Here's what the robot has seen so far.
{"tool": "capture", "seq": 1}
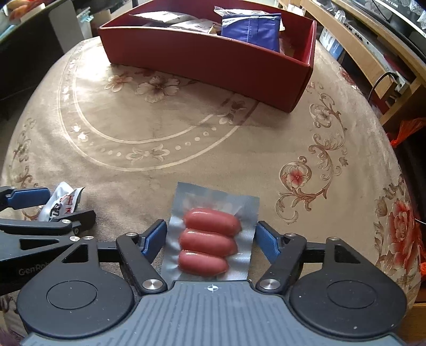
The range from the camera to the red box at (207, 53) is eighteen centimetres.
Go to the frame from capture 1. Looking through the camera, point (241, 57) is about seventeen centimetres away.
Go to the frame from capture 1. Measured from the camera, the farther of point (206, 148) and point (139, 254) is point (206, 148).
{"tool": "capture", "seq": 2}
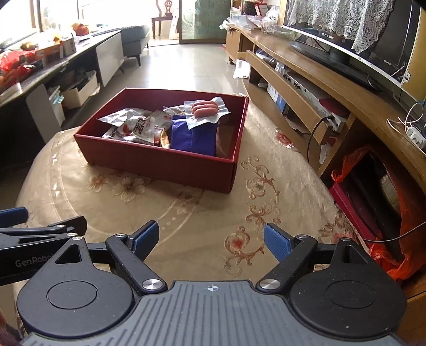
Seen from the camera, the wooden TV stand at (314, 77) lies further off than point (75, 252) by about thirty-two centimetres.
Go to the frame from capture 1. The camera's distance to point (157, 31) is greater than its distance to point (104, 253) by nine centimetres.
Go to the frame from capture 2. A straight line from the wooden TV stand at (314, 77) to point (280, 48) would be thirty-three centimetres long.
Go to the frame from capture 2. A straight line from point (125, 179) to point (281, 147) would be twenty-nine centimetres long.
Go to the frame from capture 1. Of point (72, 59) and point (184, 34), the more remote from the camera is point (72, 59).
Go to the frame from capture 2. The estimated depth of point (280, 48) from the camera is sixty centimetres.
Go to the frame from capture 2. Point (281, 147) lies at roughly thirty-seven centimetres from the camera.
